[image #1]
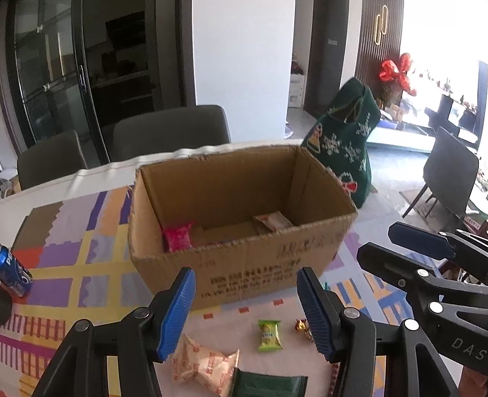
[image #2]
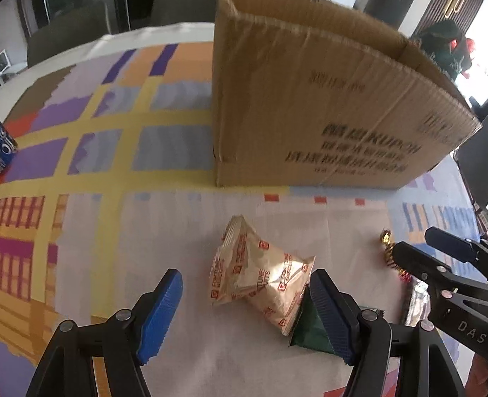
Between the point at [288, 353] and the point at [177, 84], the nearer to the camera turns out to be the point at [288, 353].
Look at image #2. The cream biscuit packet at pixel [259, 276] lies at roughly 12.9 cm from the camera.
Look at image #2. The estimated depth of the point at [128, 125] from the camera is 21.7 cm.
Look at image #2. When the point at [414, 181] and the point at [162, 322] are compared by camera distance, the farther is the point at [414, 181].
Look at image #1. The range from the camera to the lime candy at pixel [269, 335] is 22.7 cm.
